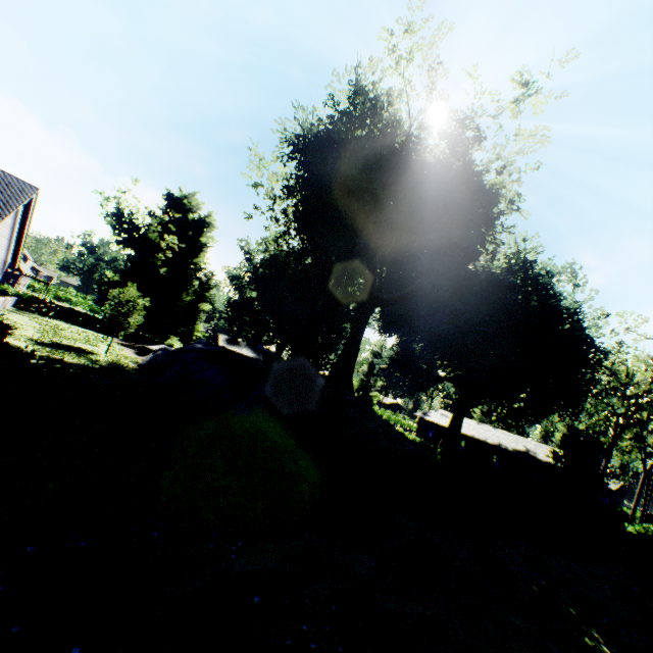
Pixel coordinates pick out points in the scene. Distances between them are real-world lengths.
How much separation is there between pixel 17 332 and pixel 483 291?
111 feet

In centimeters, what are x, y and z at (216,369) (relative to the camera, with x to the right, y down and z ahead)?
(-654, 258, 1945)

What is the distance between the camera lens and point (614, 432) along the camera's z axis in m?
43.2

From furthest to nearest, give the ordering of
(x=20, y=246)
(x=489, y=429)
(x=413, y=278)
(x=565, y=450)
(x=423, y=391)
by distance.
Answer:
1. (x=489, y=429)
2. (x=423, y=391)
3. (x=413, y=278)
4. (x=565, y=450)
5. (x=20, y=246)

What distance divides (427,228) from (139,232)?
40.6m

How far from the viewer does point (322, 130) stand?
28.5 meters

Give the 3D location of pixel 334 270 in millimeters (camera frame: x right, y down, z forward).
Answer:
(812, -5902, 34656)

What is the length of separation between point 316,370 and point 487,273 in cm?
2617

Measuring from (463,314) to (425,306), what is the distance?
5953 mm

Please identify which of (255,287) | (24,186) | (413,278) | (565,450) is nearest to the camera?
(24,186)

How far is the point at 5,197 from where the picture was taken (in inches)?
637

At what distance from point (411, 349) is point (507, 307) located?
15158 mm

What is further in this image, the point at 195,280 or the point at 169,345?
the point at 195,280

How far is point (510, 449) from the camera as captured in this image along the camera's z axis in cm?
4006

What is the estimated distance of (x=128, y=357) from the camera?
24719 mm

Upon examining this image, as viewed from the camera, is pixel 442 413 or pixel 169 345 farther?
pixel 442 413

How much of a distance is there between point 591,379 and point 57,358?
44.2 meters

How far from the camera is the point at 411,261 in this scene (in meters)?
35.6

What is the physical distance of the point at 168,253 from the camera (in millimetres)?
44656

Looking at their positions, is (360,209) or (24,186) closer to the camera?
(24,186)

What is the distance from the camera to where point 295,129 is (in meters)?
28.1

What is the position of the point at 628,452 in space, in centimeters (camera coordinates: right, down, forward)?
(3824, 1598, 4141)

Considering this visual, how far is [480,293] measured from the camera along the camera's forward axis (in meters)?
29.6
